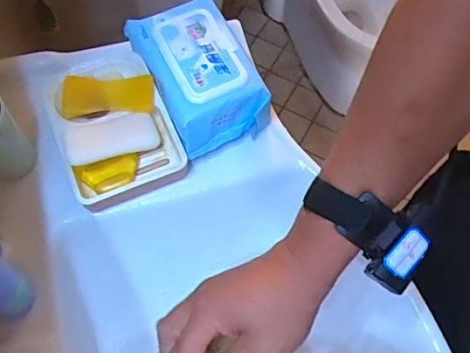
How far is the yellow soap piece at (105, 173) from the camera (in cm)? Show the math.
Endpoints: (75, 177), (139, 161)
Physical size ≈ 7.4 cm
Size in the image = √((139 - 75)² + (177 - 161)²) = 66 px
Focal length ≈ 500 px
Depth = focal length × physical size / size in the image = 500 × 7.4 / 66 = 56.1 cm
